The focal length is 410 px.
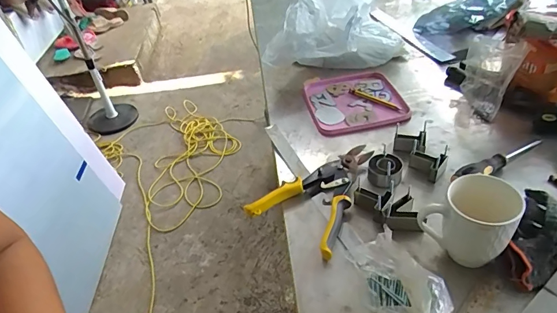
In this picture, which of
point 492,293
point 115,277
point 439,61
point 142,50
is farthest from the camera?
point 142,50

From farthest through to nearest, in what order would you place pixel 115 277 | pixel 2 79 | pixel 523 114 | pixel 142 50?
pixel 142 50 > pixel 115 277 > pixel 2 79 > pixel 523 114

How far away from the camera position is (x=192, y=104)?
2262 millimetres

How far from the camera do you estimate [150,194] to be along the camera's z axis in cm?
181.0

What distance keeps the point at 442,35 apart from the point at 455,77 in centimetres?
25.6

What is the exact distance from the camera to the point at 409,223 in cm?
57.1

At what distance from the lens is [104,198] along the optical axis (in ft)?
5.391

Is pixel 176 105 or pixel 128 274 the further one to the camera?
pixel 176 105

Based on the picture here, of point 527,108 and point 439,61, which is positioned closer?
point 527,108

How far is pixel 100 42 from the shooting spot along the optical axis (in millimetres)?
2659

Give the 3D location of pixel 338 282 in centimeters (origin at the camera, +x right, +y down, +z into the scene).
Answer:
(7.9, 16.6, 53.4)

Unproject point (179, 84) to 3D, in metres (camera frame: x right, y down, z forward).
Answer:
(-0.596, -0.436, 2.445)

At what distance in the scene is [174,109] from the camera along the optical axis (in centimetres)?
228.6

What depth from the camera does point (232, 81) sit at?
2.389 metres

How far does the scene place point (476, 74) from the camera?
824mm

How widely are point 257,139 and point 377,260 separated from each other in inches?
59.24

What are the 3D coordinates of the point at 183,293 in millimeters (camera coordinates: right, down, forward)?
(-330, 477, 1412)

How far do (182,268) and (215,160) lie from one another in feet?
1.935

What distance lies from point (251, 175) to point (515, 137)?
1.249 meters

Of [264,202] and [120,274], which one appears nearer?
[264,202]

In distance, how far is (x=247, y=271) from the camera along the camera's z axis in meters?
1.460

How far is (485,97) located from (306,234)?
1.516ft

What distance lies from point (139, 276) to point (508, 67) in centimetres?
133.5
